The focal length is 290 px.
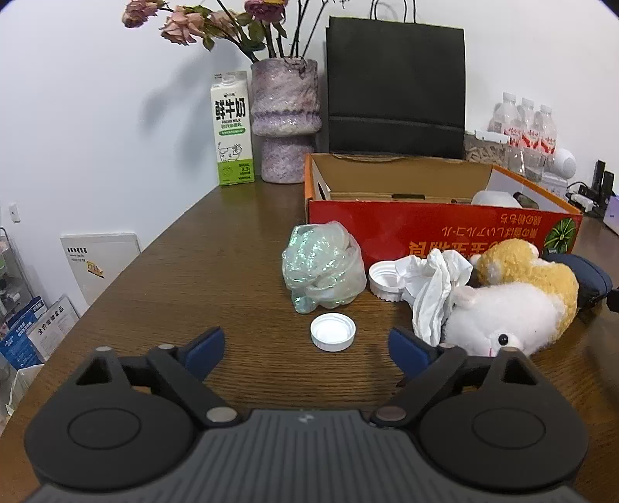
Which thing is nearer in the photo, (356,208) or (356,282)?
(356,282)

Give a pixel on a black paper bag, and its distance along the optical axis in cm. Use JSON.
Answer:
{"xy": [395, 89], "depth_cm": 43.8}

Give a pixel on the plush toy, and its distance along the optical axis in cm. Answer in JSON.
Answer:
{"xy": [511, 306], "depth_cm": 14.1}

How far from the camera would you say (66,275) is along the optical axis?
0.911 meters

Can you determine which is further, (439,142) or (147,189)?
(147,189)

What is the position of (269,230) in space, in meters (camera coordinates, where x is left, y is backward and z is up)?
(0.048, -0.362, 0.036)

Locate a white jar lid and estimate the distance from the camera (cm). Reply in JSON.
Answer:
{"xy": [385, 281], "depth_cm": 22.8}

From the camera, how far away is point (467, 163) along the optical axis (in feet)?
1.378

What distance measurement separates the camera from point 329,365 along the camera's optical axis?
6.96 inches

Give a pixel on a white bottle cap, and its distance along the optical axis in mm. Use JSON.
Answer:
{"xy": [333, 332], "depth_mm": 192}

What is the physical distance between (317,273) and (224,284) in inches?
4.24

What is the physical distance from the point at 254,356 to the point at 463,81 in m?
0.545

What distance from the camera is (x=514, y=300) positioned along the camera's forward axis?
0.469ft

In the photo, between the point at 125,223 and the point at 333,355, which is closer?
the point at 333,355

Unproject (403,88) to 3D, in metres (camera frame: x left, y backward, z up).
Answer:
(-0.174, -0.435, 0.307)

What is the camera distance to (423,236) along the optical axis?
0.787 ft

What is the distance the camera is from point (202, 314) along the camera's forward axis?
224mm

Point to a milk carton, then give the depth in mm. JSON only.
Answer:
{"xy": [232, 130], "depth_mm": 514}

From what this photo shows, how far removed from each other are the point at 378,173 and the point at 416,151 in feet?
0.397

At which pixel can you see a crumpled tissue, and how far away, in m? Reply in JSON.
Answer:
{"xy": [433, 286], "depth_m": 0.169}

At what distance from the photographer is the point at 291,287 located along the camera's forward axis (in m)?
0.212

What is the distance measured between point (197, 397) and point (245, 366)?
119 mm

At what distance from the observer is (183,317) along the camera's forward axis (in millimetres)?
221
